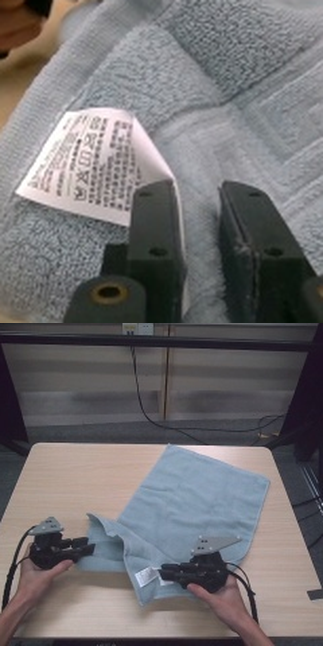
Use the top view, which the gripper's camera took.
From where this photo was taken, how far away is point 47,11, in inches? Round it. 12 inches.
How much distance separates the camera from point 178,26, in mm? 178 millimeters.
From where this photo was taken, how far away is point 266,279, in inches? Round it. 3 inches.
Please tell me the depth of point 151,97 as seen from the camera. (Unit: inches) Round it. 7 inches.
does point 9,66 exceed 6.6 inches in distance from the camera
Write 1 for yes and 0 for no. 1
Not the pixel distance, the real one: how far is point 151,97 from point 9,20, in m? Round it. 0.17 meters.
